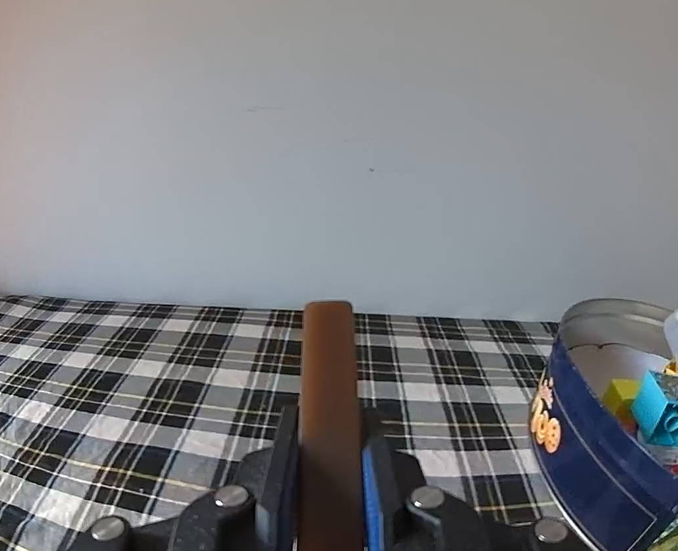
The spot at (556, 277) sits 15.1in from the camera.
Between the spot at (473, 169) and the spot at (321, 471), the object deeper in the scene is the spot at (473, 169).
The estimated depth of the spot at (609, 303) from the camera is 11.6in.
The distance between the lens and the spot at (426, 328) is 14.5in.
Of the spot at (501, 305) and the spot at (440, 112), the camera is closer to the spot at (440, 112).
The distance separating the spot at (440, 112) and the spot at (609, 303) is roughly 8.7in.
